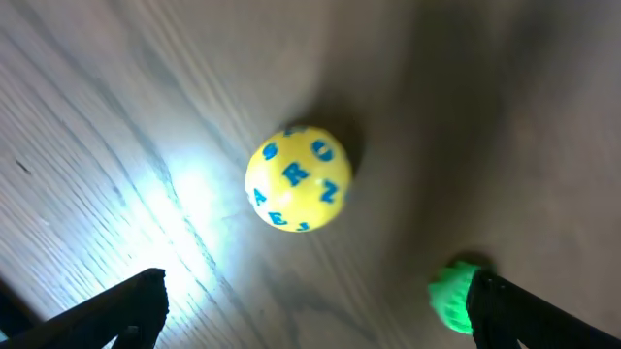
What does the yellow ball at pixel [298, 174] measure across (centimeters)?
~6.3 centimeters.
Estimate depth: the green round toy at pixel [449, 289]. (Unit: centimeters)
~23.8 centimeters.
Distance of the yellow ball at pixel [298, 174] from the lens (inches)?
~6.7 inches.
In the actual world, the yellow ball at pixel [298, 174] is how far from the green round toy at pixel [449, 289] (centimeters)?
~15.7 centimeters.
